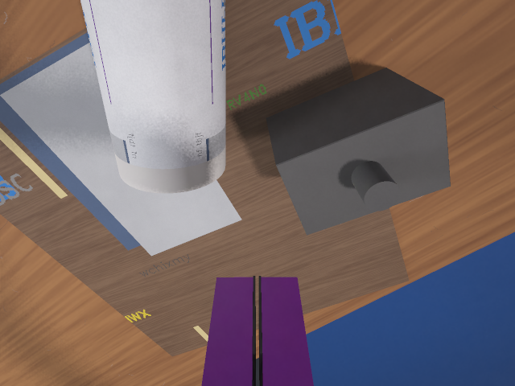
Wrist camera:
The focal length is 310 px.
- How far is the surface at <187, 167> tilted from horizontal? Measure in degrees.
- 25°.
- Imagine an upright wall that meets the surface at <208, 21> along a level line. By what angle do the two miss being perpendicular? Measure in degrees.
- 53°.
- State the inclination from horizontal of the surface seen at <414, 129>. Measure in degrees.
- 0°.
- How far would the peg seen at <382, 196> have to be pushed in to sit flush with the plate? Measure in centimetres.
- 2.0cm.
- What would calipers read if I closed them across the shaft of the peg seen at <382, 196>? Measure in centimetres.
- 1.7cm.
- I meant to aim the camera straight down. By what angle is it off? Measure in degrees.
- 34°.
